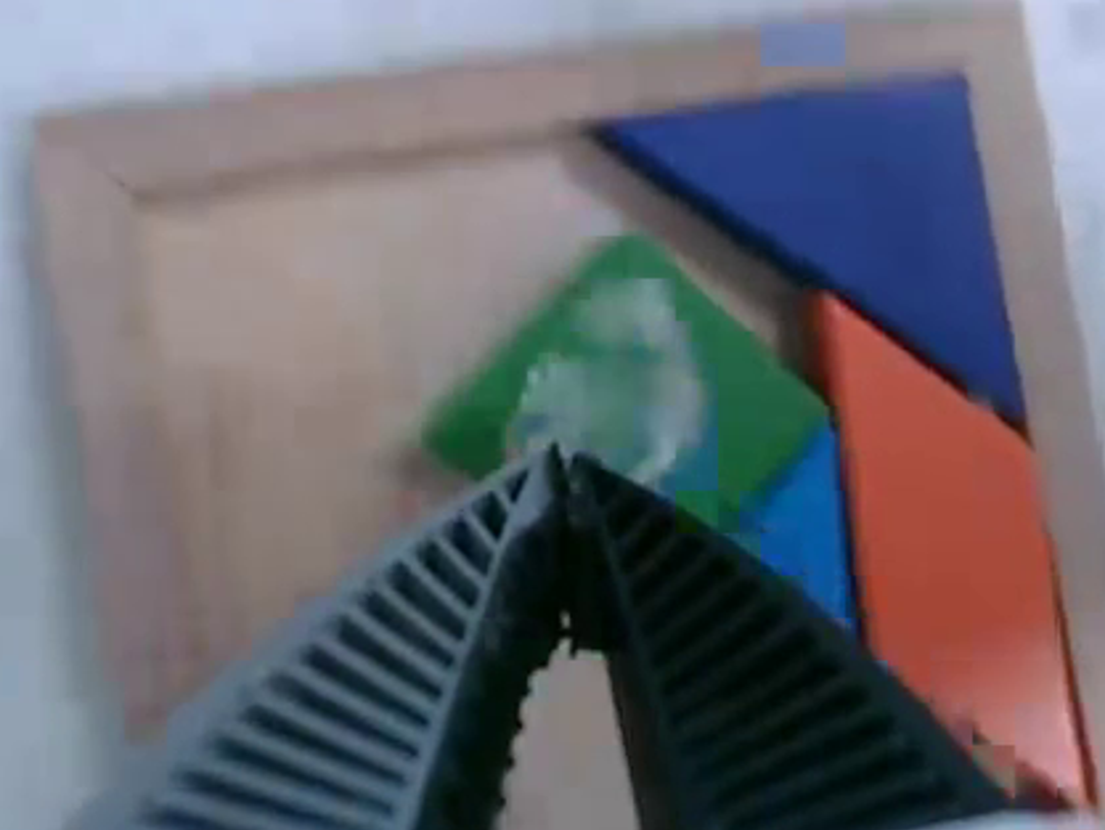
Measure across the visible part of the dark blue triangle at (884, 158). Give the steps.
Physical size ≈ 2.9 cm
Edges: (803, 283), (939, 75)
Size in pixels = sqrt((939 - 803)^2 + (283 - 75)^2) = 249 px
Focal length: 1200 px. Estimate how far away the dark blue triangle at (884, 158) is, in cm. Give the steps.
Distance from the camera = focal length * physical size / size in pixels = 1200 * 2.9 / 249 = 14.0 cm
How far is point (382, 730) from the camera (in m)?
0.09
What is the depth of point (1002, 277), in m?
0.14
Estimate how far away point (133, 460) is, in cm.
12.8
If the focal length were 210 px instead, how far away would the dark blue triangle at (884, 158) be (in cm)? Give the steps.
Distance from the camera = focal length * physical size / size in pixels = 210 * 2.9 / 249 = 2.4 cm
